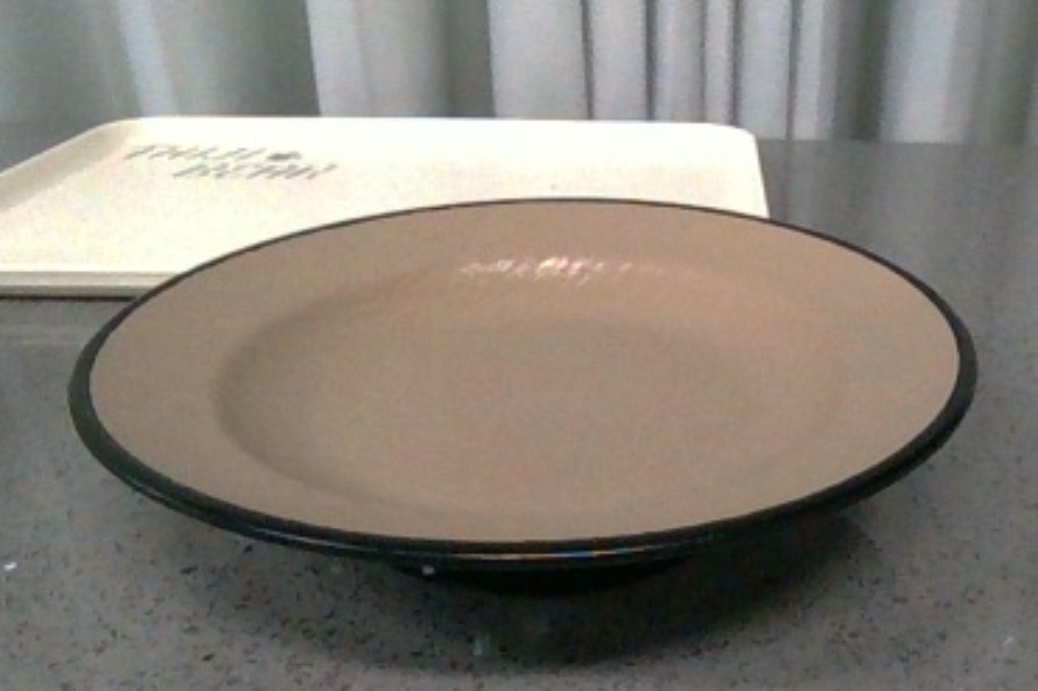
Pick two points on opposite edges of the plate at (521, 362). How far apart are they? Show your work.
Actual span: about 20.8 cm
Edges: (71, 388), (975, 388)
Span in the image = 975 - 71 = 904 px
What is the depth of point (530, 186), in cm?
57.5
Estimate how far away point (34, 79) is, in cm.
72.0
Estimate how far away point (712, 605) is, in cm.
26.0
